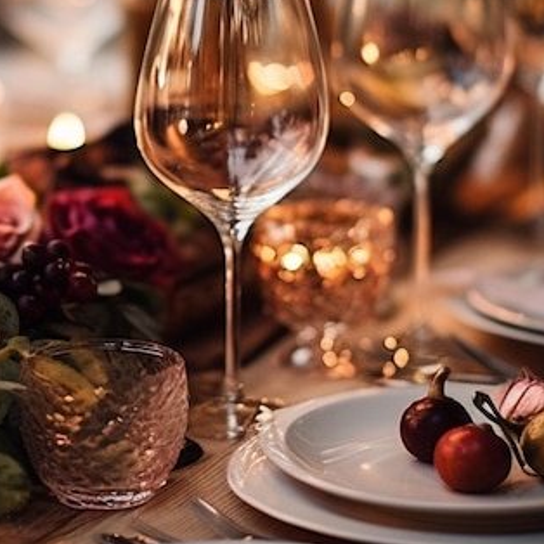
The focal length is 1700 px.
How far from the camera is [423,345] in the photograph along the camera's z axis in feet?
4.75

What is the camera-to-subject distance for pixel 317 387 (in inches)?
53.4

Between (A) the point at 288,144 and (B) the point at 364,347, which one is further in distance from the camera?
(B) the point at 364,347

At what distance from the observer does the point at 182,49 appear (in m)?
1.14

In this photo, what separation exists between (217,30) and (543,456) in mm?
348

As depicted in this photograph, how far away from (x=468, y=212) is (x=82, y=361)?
91cm

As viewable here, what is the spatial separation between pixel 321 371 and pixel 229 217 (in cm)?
24

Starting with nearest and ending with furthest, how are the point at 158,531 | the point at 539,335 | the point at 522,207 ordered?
1. the point at 158,531
2. the point at 539,335
3. the point at 522,207

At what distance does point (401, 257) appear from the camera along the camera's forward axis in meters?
1.75

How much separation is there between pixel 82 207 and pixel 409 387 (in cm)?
30

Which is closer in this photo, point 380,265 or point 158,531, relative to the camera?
point 158,531

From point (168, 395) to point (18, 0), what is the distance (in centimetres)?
153

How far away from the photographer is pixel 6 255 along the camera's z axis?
126cm

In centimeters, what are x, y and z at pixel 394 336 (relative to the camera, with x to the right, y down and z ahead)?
(10, 6, 148)

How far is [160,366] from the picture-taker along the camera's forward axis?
3.58ft

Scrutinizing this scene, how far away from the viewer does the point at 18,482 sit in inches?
41.8

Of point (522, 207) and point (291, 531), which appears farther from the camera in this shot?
point (522, 207)

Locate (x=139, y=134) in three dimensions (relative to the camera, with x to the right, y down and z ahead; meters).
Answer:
(-0.09, -0.10, 1.17)

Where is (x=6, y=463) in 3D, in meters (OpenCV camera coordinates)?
(-0.17, 0.12, 1.06)

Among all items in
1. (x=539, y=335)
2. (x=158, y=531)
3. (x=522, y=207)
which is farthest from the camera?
(x=522, y=207)

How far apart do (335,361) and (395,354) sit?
5 centimetres

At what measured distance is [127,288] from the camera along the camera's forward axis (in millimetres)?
1297

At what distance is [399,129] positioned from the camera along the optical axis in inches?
58.3
